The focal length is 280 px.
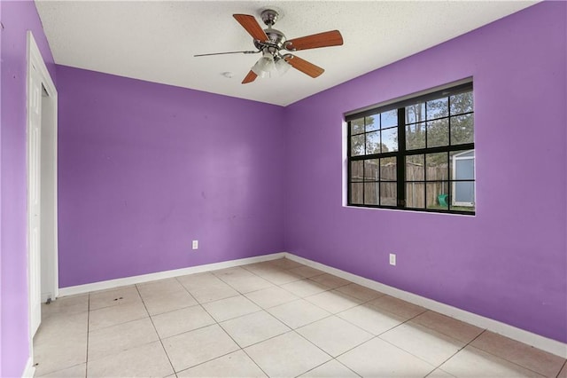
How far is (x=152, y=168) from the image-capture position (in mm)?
3592

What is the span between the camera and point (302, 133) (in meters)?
4.36

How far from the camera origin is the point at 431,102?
2.85 metres

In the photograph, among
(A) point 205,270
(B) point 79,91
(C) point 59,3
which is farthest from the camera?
(A) point 205,270

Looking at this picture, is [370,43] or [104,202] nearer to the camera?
[370,43]

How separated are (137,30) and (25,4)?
751mm

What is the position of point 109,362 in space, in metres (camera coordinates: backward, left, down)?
(-1.90, 1.19, 1.19)

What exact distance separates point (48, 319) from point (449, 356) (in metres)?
3.32

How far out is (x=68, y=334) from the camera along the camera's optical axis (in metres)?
2.26

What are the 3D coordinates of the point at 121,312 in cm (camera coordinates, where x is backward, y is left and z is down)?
(-265, 154, 118)

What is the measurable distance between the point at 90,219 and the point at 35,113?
1355 mm

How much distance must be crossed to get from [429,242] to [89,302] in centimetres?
351

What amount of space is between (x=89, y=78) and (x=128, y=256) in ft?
7.05

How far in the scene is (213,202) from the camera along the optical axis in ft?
13.3

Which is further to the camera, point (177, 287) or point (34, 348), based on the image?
point (177, 287)

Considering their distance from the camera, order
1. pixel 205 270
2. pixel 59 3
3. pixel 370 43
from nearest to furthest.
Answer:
pixel 59 3 → pixel 370 43 → pixel 205 270

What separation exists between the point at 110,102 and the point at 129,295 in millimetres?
2263

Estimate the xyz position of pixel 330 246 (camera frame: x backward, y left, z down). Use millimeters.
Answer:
(-3818, -652, 786)

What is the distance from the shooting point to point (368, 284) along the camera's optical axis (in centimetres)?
328

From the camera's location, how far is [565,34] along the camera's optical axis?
1920mm

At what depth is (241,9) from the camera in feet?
6.89

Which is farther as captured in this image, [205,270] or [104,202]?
[205,270]

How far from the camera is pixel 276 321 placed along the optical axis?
2484 mm
